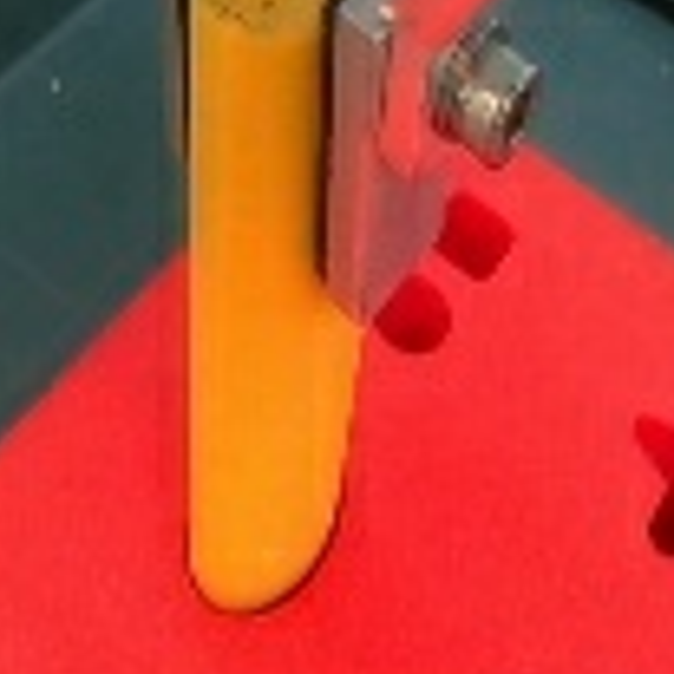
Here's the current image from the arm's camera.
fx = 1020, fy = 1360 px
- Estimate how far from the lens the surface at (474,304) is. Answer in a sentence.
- From the lens, the surface at (474,304) is about 23.3 cm away.
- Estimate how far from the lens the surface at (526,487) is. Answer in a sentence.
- From the lens, the surface at (526,487) is about 21.0 cm away.
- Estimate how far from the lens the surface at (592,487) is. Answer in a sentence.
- From the lens, the surface at (592,487) is about 21.2 cm away.
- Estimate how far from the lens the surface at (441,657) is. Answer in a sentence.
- From the lens, the surface at (441,657) is about 18.8 cm away.
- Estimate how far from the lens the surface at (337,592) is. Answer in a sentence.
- From the lens, the surface at (337,592) is about 19.2 cm away.
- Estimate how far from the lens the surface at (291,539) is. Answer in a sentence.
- From the lens, the surface at (291,539) is about 18.0 cm away.
